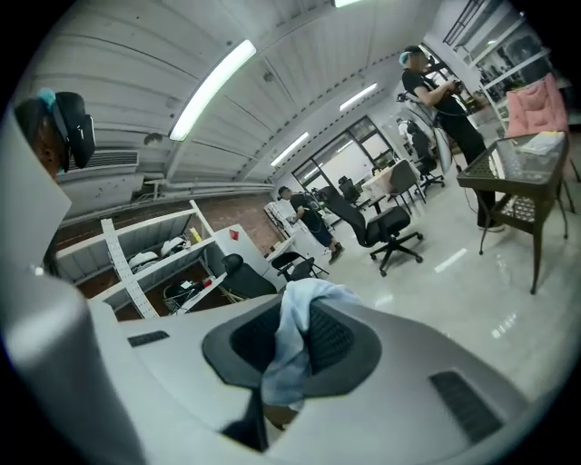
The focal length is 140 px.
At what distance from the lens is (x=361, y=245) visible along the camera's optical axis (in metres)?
1.391

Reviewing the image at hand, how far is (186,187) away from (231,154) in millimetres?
1152

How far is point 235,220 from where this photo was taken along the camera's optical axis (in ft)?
9.377

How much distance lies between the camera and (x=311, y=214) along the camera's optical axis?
2199 millimetres

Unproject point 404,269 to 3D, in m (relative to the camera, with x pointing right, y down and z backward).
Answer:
(1.071, 0.395, -1.092)

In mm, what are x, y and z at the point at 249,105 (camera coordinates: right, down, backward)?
(-695, -1884, -1608)

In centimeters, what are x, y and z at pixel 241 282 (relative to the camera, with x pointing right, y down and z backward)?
(-52.1, 52.6, -122.5)

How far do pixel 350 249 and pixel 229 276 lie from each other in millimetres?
1973

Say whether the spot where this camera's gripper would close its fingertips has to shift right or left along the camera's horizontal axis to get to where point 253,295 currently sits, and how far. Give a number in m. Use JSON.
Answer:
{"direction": "left", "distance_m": 0.372}

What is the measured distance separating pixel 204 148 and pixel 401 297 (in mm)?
3149

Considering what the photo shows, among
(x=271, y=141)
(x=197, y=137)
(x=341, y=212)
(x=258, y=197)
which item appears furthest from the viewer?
(x=258, y=197)

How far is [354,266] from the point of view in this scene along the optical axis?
5.853 feet

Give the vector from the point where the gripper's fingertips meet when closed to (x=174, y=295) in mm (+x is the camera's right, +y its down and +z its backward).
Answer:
(-1083, 555, -822)

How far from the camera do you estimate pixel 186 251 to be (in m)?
1.101

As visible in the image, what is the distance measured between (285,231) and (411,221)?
291.9 cm

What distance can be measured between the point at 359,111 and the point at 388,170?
3345 mm

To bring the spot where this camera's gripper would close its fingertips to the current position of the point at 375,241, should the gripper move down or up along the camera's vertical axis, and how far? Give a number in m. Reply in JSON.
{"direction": "down", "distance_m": 0.067}

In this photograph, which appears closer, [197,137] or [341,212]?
[341,212]

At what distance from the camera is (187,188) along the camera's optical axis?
1882mm

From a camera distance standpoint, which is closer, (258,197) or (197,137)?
(197,137)

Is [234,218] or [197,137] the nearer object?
[197,137]

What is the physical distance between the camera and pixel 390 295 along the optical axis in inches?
38.57

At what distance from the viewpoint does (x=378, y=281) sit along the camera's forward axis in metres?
1.238

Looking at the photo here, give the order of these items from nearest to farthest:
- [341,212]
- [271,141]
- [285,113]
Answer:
[341,212] < [285,113] < [271,141]

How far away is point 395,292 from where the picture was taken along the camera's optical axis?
963mm

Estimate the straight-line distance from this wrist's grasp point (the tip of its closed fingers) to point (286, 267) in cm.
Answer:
153.2

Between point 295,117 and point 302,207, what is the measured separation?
210.8cm
